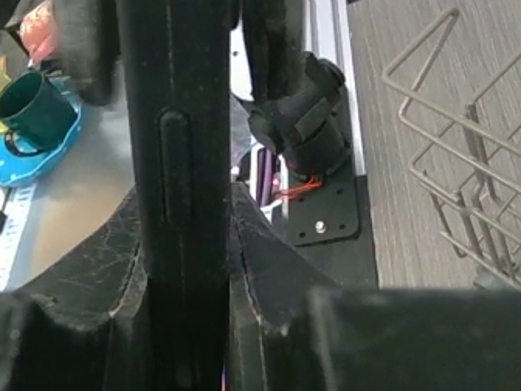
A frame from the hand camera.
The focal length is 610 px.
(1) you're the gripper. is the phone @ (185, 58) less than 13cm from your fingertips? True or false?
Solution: true
